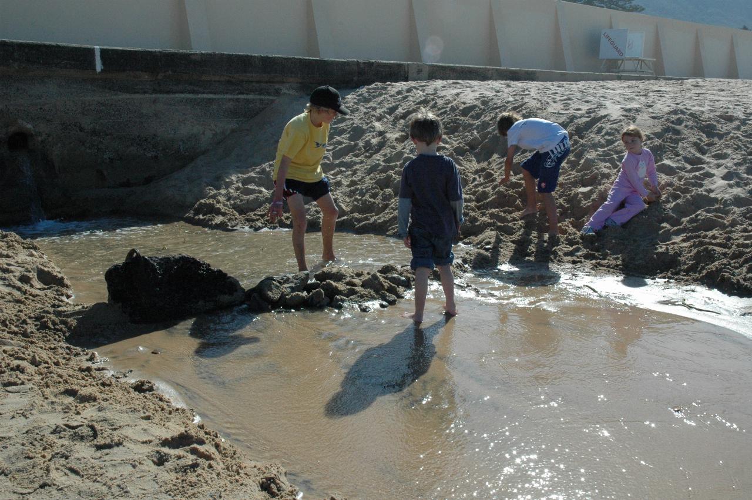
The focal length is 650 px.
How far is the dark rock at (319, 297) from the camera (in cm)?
470.3
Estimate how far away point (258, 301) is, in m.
4.621
